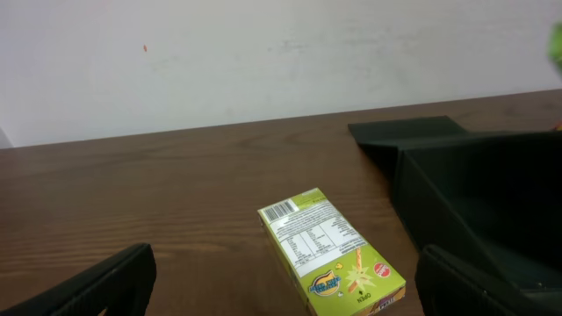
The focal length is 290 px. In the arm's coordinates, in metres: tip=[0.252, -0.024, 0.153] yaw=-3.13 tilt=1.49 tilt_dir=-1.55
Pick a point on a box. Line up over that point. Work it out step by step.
Box: pixel (348, 283)
Spot straight below the gripper: below the picture
Offset right in the picture ≈ 0.046 m
Offset up in the picture ≈ 0.087 m
Picture right, in the arm's axes = (cos(yaw), sin(yaw)) = (cos(-3.13), sin(-3.13)) = (-1.000, -0.012)
Picture up, in the arm's axes = (-sin(yaw), cos(yaw)) = (0.012, -1.000)
Move = offset right × picture right + offset up × picture up = 0.046 × (-1.000, -0.012) + 0.087 × (0.012, -1.000) = (-0.045, -0.088) m
New position = tip + move = (0.252, -0.024) + (-0.045, -0.088) = (0.207, -0.112) m
Distance to move = √((-0.045)² + (-0.088)²) = 0.099 m
Lined up to begin with (within 0.02 m)? 0.099 ≥ 0.02, so no
